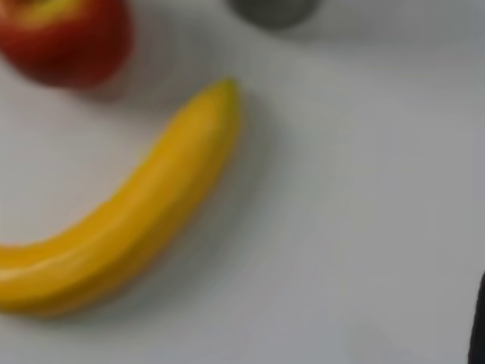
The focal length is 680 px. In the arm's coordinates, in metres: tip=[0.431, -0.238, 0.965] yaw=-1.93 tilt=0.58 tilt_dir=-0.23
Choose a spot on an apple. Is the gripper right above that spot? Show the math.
Apple: pixel (53, 8)
Where the gripper would land: (227, 258)
Offset right in the picture ≈ -0.082 m
Offset up in the picture ≈ 0.121 m
Picture right, in the arm's axes = (cos(yaw), sin(yaw)) = (cos(-1.93), sin(-1.93)) = (-0.352, -0.936)
Picture up, in the arm's axes = (-sin(yaw), cos(yaw)) = (0.936, -0.352)
Move = offset right * picture right + offset up * picture up = -0.082 * (-0.352, -0.936) + 0.121 * (0.936, -0.352) = (0.142, 0.034) m
Goal = tip + move = (0.431, -0.238) + (0.142, 0.034) = (0.573, -0.204) m
Length of the move = sqrt(0.142^2 + 0.034^2) = 0.146 m
Lined up (within 0.02 m)? 0.146 >= 0.02, so no
